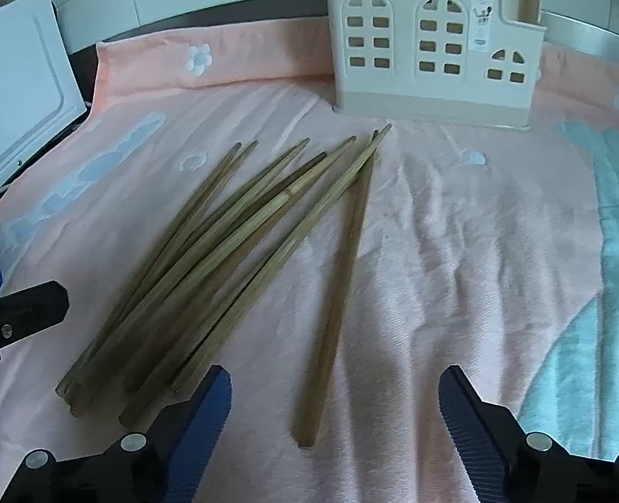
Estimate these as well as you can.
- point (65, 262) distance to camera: 8.8 in.
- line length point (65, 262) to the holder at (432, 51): 13.2 in.
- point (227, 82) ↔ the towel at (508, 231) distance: 15.7 in.
